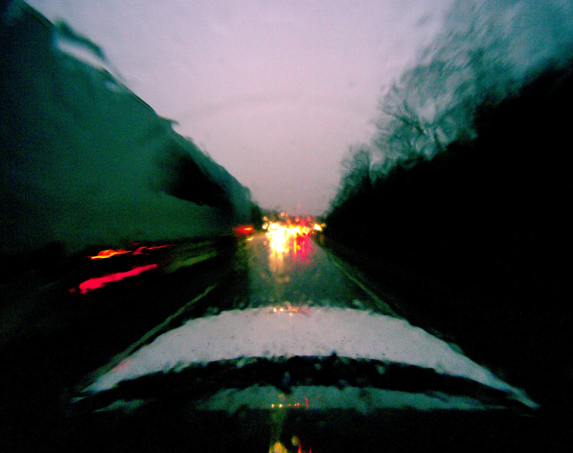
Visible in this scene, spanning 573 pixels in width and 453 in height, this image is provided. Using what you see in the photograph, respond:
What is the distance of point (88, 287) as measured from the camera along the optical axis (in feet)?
10.3

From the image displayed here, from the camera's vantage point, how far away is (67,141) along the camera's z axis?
9.26ft

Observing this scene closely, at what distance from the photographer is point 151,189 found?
4526mm

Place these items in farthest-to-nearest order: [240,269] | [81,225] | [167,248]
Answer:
[240,269], [167,248], [81,225]

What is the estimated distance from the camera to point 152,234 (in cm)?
451

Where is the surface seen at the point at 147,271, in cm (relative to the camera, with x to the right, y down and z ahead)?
(-311, 99, 467)

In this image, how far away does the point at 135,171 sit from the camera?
4.08m

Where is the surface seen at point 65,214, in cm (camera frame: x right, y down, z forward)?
(-297, -14, 282)

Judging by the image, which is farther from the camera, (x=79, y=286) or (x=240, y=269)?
(x=240, y=269)

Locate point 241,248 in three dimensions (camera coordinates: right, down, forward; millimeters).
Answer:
(-2865, 1353, 12627)

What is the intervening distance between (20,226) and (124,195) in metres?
1.52

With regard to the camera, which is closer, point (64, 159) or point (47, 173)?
point (47, 173)

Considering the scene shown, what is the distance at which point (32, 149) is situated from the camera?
8.09 feet

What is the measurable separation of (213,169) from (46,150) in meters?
5.49

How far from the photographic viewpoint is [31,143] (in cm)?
245

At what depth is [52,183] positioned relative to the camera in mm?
2666

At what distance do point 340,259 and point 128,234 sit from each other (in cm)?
800

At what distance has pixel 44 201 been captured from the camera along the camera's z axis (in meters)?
2.58

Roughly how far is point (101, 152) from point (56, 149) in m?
0.66

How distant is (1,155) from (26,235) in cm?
85

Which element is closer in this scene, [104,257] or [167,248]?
[104,257]

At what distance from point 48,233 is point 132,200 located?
148 cm

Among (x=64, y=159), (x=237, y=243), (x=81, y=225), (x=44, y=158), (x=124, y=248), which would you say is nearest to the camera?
(x=44, y=158)
